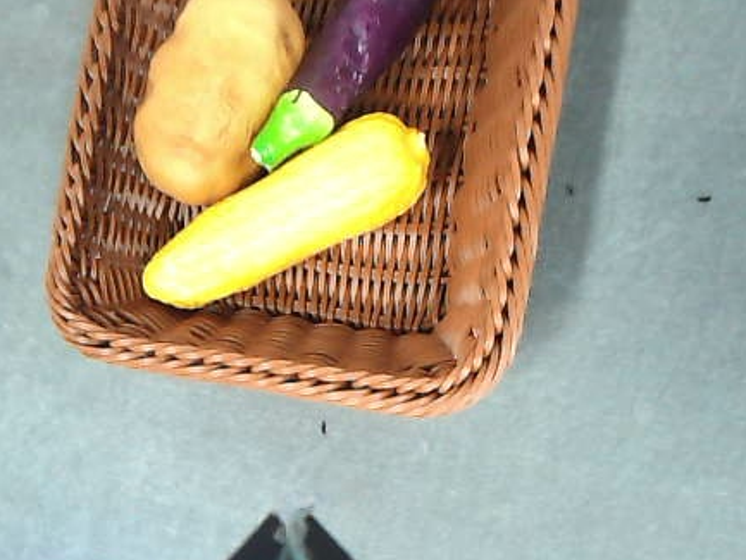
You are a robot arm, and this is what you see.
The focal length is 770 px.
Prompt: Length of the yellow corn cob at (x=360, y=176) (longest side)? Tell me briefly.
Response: I'd put the yellow corn cob at (x=360, y=176) at 12.8 cm.

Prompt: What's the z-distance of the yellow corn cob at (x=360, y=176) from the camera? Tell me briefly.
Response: 30.3 cm.

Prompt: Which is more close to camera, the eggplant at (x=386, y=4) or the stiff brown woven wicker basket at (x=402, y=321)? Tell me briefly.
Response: The closer one is the eggplant.

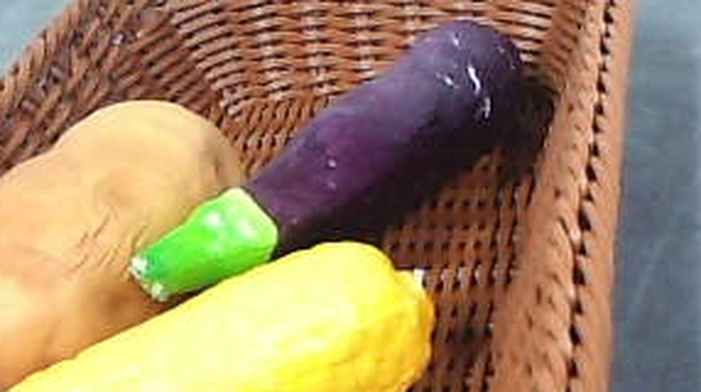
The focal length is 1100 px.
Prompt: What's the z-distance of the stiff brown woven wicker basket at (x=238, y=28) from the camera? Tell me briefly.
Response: 41.0 cm.

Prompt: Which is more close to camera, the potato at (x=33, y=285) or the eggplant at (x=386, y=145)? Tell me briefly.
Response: The closer one is the potato.

